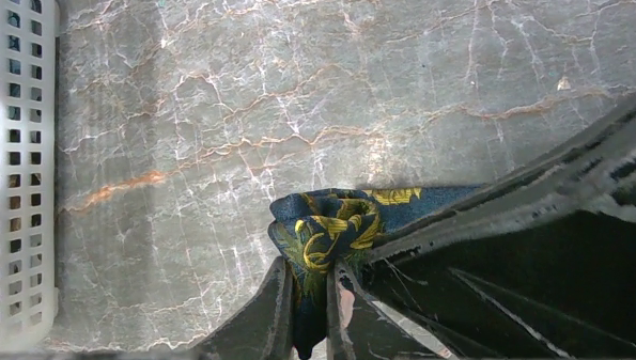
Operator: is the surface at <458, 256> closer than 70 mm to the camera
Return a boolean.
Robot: false
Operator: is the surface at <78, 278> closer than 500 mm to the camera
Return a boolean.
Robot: true
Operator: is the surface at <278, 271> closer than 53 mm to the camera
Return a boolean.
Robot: false
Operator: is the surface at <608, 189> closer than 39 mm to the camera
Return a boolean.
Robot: false
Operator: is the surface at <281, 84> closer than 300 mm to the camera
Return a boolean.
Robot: true
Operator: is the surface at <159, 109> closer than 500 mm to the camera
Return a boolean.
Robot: true
